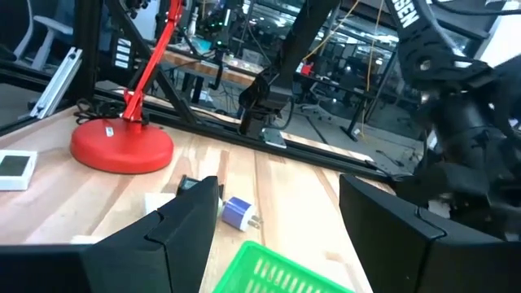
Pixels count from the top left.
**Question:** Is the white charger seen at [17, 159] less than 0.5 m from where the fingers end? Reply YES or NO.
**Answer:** YES

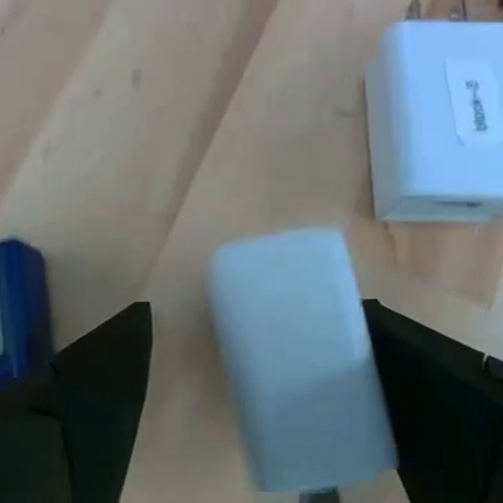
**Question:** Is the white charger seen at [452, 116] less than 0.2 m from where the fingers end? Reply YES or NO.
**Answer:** YES

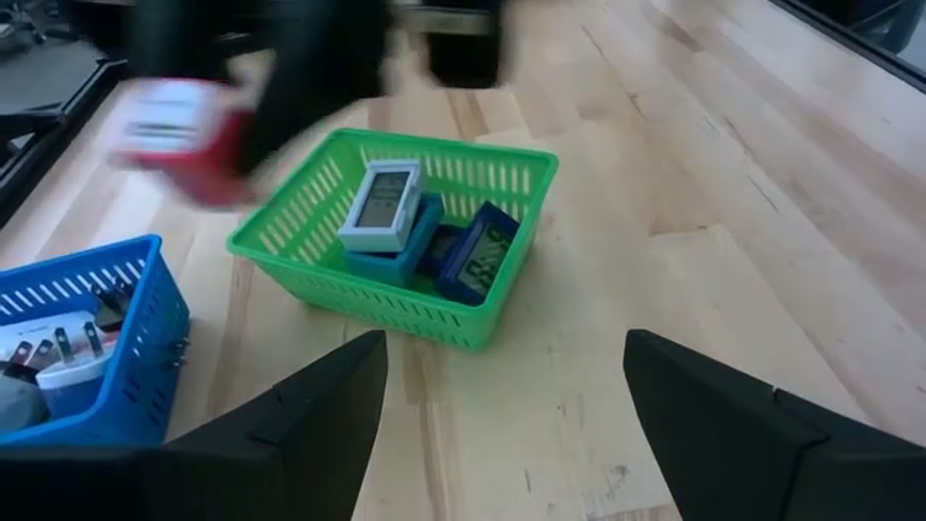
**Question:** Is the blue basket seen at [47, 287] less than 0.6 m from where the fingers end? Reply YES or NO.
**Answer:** YES

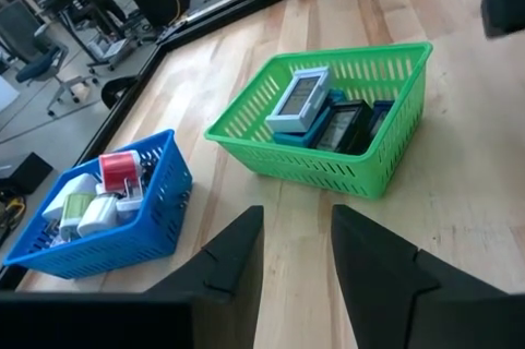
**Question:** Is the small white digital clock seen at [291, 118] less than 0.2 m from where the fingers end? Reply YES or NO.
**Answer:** YES

